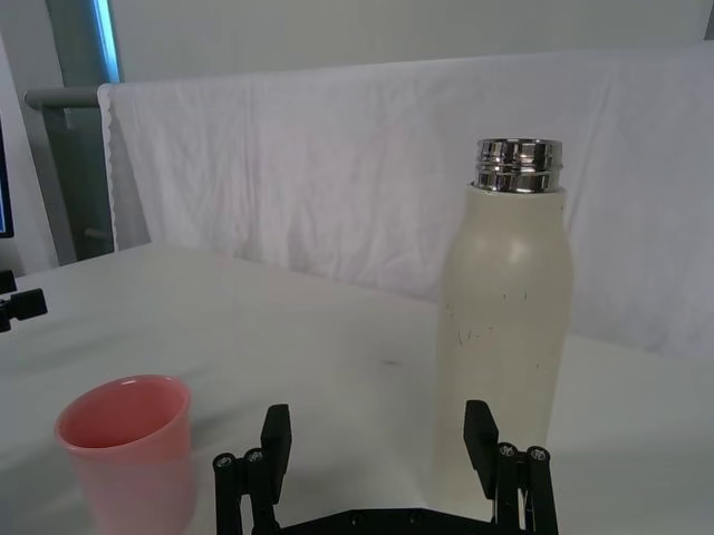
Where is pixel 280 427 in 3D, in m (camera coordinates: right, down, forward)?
(-0.029, 0.055, 0.157)

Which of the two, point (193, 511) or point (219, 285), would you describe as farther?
point (219, 285)

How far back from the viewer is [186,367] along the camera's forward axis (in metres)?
0.45

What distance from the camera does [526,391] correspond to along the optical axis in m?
0.21

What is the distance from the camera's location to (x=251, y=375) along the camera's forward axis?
1.426ft

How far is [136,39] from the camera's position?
1156mm

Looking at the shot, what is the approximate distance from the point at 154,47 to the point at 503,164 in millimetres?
1236

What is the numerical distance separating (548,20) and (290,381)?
65.9 cm

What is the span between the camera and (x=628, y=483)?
30.2 centimetres

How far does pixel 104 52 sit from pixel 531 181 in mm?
1443

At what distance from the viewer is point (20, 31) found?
1.22m

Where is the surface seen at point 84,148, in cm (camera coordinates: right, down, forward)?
(-75.6, -34.5, 119.1)

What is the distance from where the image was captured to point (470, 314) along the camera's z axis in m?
0.21

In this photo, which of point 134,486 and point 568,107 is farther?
point 568,107

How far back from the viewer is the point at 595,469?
31.4cm

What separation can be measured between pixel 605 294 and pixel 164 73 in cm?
116.4

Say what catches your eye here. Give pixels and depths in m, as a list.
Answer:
- thermos [504,323]: 0.204 m

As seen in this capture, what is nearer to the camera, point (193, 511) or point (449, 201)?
point (193, 511)
